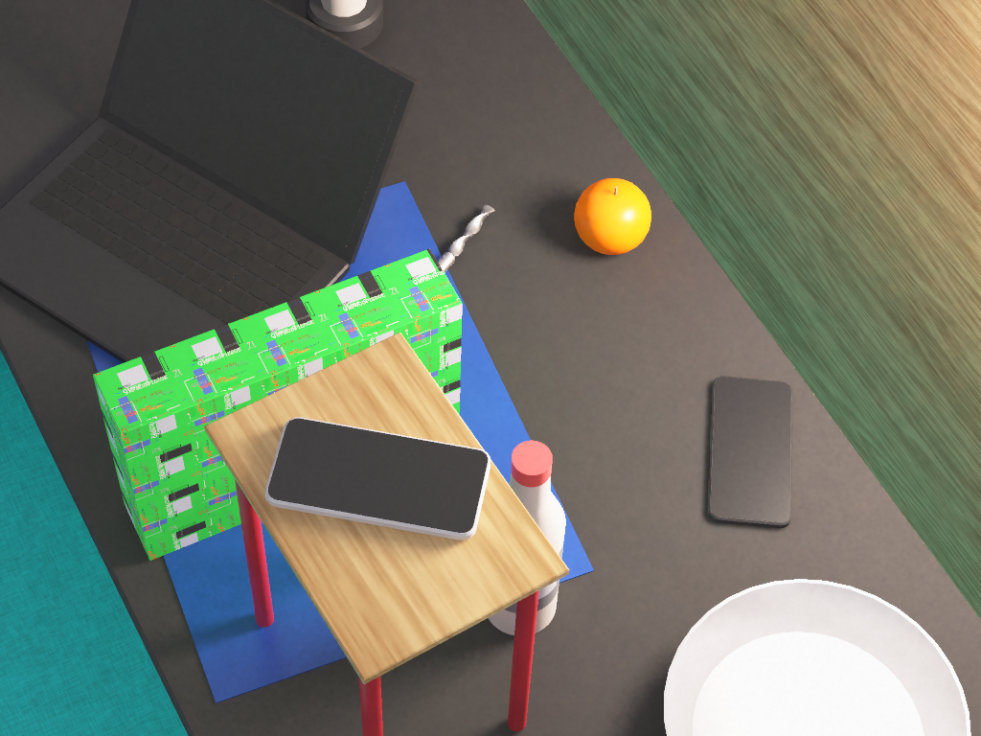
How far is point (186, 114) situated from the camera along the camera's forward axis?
190.7 centimetres

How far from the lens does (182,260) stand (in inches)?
73.29

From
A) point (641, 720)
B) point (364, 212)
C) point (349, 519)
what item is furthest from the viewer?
point (364, 212)

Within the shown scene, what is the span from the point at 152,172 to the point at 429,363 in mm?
413

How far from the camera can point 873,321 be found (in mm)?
2117

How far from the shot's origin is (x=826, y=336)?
2.230m

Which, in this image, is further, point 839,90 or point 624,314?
point 839,90

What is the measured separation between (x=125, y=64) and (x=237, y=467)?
631 millimetres

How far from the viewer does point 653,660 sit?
1.665 meters

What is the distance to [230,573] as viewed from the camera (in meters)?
1.698

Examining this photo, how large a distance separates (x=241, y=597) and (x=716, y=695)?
1.300 ft

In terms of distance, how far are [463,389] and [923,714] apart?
0.484 metres

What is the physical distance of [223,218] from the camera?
1890mm

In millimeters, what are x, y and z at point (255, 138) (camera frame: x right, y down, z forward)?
(-216, -211, 1878)

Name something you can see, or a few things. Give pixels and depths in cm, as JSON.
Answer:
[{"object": "laptop", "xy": [207, 176], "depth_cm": 191.5}]

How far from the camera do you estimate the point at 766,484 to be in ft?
5.748

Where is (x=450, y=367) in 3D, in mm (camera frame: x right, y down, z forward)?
(-33, 0, 1681)

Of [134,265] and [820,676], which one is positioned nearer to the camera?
[820,676]
